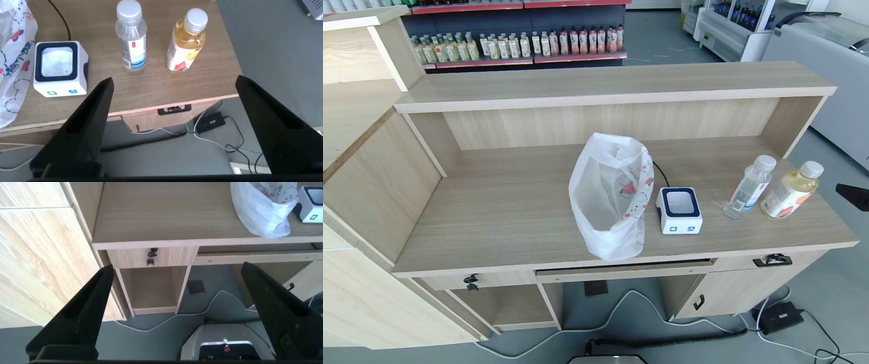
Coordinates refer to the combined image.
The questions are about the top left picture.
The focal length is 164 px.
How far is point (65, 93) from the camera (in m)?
0.381
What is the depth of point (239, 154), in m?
1.120
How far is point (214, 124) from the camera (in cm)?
113.2
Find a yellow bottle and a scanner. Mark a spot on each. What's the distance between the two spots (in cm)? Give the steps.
Yellow bottle: at (186, 41), depth ≈ 31.1 cm
Scanner: at (57, 68), depth ≈ 35.8 cm
Offset across the image ≈ 28.0 cm
Depth offset = 35.8 − 31.1 = 4.7 cm
Total distance = √(offset across the image² + depth offset²) = √(28.0² + 4.7²) = 28.4 cm
